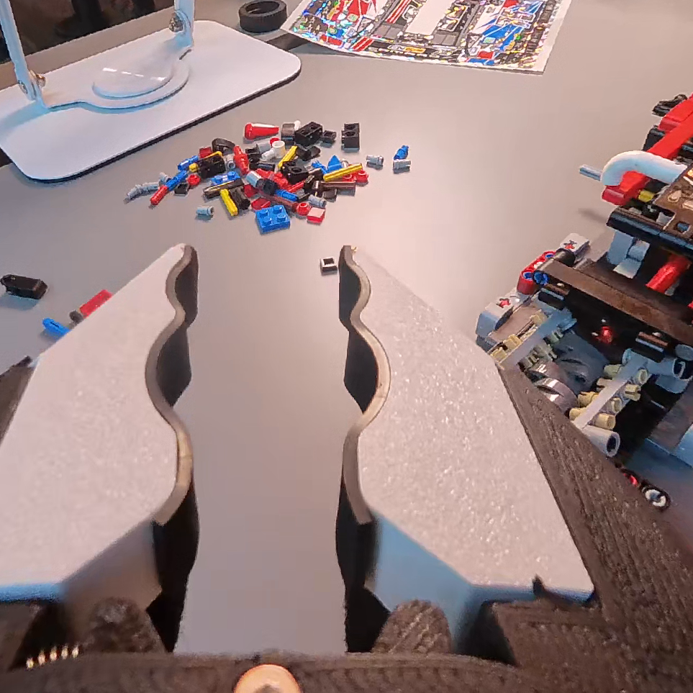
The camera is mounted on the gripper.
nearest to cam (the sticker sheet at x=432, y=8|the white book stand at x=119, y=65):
the white book stand
